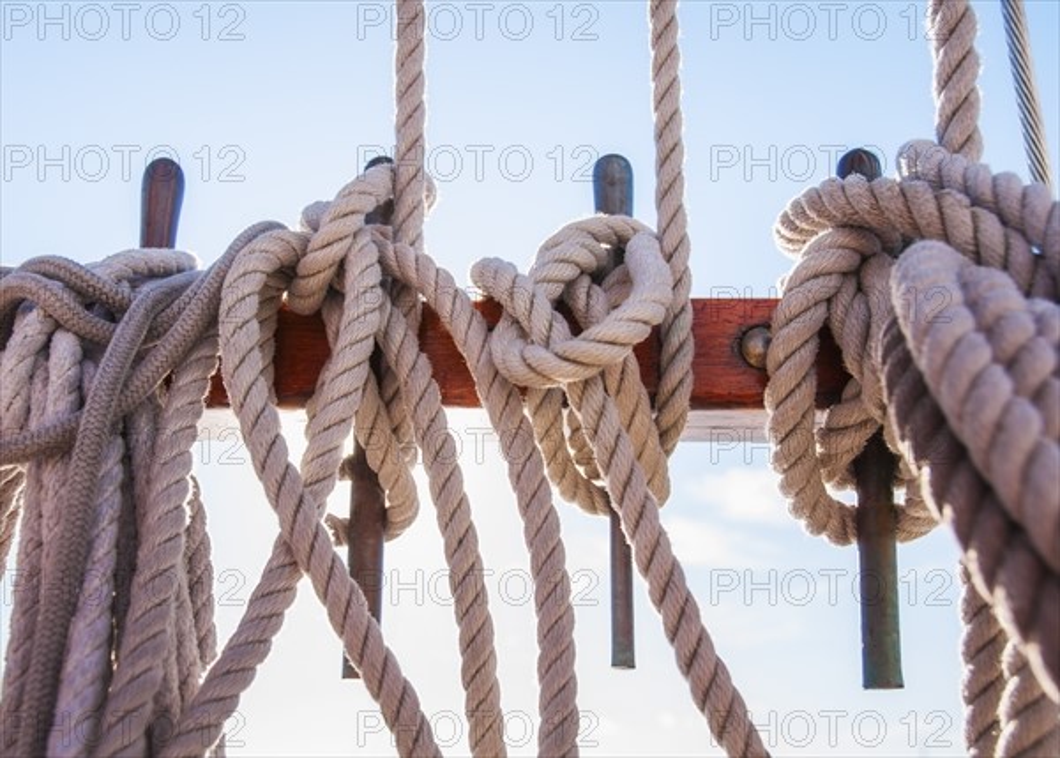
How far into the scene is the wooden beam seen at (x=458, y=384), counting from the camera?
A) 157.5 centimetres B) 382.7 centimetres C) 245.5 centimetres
A)
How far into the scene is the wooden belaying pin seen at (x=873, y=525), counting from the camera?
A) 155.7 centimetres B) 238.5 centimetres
A)
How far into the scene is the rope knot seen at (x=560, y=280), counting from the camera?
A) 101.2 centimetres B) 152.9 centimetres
B)
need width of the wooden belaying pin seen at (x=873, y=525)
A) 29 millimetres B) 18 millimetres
A)
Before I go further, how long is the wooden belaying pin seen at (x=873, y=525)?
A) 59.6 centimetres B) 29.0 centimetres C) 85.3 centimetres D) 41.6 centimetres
D)
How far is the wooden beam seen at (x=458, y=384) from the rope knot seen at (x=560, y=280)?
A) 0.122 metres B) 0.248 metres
A)
